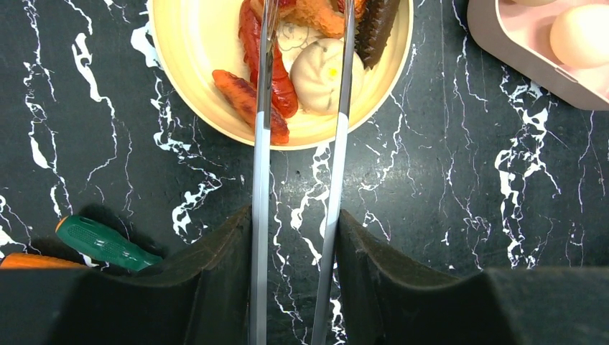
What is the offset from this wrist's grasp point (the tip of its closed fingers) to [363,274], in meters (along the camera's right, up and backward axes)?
(0.018, -0.006, 0.076)

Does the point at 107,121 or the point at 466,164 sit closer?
the point at 107,121

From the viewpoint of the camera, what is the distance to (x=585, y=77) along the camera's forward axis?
29.8cm

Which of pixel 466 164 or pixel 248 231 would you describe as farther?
pixel 466 164

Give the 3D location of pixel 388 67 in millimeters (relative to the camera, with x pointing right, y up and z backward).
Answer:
(75, 89, -258)

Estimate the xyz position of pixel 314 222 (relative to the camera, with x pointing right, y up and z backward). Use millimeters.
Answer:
(15, -45, -300)

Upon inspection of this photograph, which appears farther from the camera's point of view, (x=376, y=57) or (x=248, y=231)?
(x=376, y=57)

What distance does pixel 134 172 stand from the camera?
268 millimetres

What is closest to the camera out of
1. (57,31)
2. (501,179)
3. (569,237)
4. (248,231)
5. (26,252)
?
(248,231)

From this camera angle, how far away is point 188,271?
7.4cm

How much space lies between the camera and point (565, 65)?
29.2 cm

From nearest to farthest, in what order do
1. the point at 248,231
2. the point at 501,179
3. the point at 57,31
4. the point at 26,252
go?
the point at 248,231, the point at 57,31, the point at 26,252, the point at 501,179

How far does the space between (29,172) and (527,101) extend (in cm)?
45.8

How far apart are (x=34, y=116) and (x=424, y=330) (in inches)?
12.45

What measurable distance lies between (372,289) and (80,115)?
0.28 meters

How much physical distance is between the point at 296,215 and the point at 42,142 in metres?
0.22

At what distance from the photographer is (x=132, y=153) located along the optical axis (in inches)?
10.42

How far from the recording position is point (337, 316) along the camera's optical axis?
1.074 ft

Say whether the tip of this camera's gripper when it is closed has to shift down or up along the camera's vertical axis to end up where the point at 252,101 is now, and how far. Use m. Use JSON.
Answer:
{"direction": "up", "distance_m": 0.071}

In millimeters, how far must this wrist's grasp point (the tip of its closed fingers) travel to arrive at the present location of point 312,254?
170

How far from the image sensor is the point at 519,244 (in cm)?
33.7

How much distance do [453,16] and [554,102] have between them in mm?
139

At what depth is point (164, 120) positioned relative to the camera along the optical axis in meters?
0.26

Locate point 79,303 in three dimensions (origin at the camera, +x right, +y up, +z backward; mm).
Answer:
(-23, -14, -32)

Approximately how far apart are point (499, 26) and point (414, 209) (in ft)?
0.56

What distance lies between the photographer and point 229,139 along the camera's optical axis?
273mm

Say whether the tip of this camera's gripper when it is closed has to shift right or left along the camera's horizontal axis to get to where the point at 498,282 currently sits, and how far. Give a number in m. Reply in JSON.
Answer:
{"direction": "right", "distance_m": 0.024}
